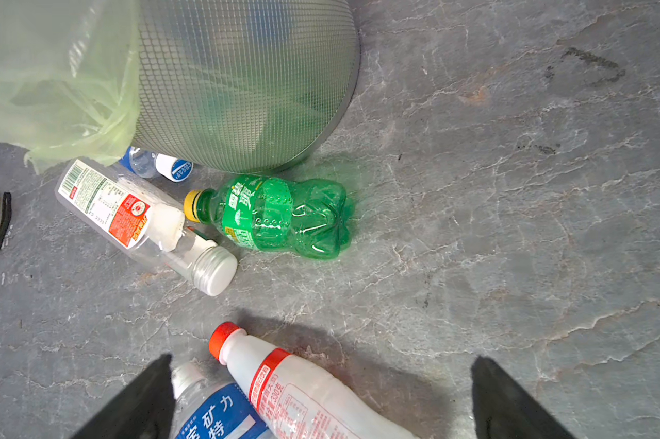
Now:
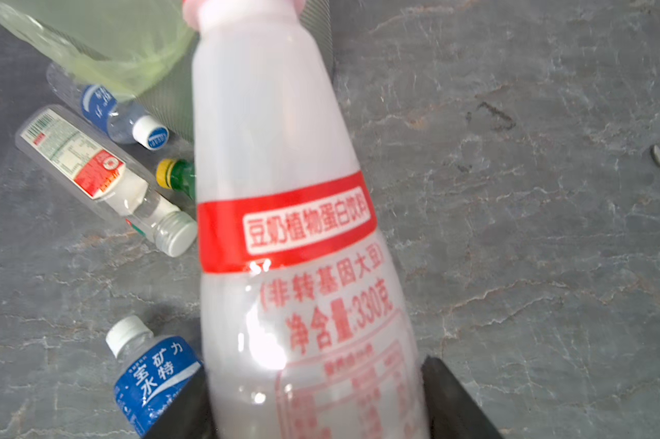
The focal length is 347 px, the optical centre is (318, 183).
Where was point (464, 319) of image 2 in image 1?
[566, 356]
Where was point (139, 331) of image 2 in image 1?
[193, 379]
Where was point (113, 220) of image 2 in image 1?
[154, 261]
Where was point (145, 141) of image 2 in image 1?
[169, 174]
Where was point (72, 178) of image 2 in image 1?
[107, 230]
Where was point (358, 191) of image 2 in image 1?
moved
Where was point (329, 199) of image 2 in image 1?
moved
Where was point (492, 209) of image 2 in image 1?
[597, 202]
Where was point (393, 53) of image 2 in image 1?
[435, 5]
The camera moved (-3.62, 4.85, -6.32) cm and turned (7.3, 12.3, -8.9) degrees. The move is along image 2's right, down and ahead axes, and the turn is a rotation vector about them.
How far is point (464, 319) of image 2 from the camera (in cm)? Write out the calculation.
Match in image 1: (566, 356)
Lens distortion: small, but non-square pixels can throw off triangulation
Depth ~ 31.1 cm
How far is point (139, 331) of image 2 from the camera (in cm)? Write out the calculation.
Match in image 1: (193, 379)
Lens distortion: small, but non-square pixels can throw off triangulation
Depth ~ 31.3 cm
